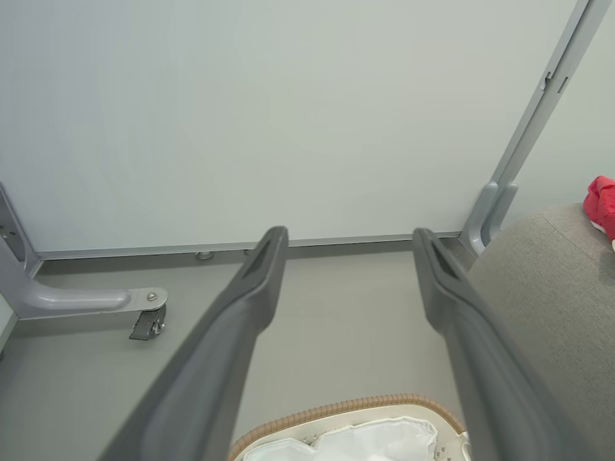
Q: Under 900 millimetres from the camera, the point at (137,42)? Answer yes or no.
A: Yes
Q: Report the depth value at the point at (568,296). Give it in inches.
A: It's 14.6 inches away.
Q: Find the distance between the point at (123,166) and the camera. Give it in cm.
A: Close to 52.4 centimetres.
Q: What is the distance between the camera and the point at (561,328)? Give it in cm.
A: It's roughly 37.3 centimetres from the lens.
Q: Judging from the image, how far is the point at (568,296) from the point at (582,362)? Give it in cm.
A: My estimate is 8.2 centimetres.
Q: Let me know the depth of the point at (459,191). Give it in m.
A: Close to 0.712 metres.
